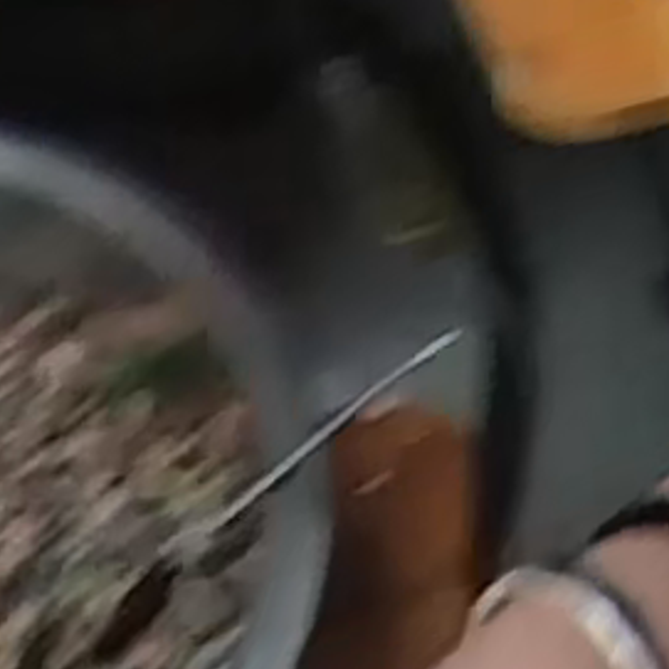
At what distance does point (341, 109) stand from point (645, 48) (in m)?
0.87

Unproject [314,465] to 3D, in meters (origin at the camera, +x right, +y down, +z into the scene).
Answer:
(-0.006, 0.041, 0.536)

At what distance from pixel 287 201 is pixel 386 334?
0.13m

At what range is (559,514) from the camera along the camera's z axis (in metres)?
1.20

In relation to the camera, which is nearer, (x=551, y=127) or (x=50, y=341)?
(x=551, y=127)

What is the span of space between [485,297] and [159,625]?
80.5cm

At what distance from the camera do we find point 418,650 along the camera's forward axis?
664mm

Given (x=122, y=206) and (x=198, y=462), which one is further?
(x=122, y=206)

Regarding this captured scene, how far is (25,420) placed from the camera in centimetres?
61.2

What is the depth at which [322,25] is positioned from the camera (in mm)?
1533

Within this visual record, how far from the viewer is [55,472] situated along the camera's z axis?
1.895 ft

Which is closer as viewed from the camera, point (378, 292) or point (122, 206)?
point (122, 206)

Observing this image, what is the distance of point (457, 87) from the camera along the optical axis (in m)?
1.53

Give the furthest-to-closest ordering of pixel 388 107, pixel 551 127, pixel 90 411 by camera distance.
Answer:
1. pixel 388 107
2. pixel 90 411
3. pixel 551 127

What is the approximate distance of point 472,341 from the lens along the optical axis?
1245 millimetres

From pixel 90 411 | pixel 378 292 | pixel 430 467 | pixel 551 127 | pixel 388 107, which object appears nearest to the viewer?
pixel 551 127

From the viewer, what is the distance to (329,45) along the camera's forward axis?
1.56 meters

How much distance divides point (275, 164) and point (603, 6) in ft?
2.57

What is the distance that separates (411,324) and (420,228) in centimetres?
10.3

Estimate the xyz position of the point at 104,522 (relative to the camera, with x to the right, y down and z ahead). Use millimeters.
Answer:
(-76, 62, 567)

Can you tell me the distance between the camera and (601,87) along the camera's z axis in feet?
1.84

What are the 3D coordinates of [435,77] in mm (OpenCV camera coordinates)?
(92, -231, 1527)

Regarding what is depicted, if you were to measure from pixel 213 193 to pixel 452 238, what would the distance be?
0.675ft
